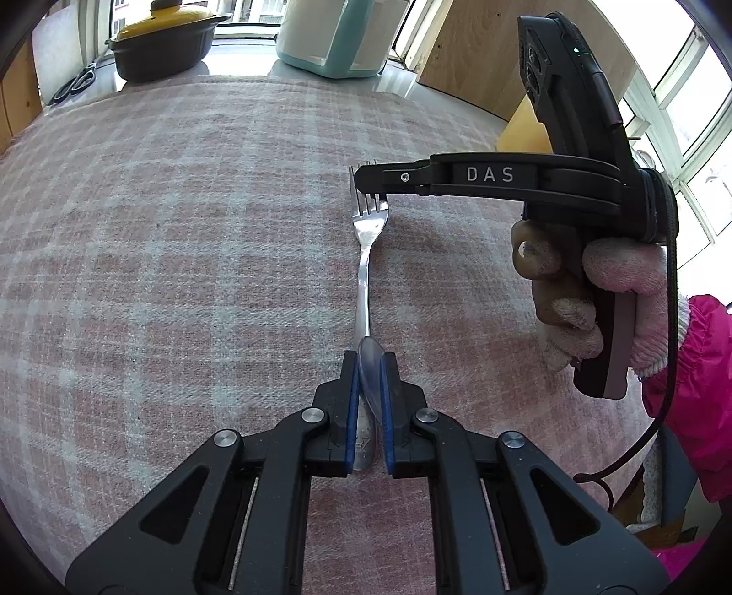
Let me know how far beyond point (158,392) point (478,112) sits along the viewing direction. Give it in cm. 32.6 centimeters.
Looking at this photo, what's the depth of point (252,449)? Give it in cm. 6.5 centimeters.
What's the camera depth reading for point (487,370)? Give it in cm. 15.9 centimeters.
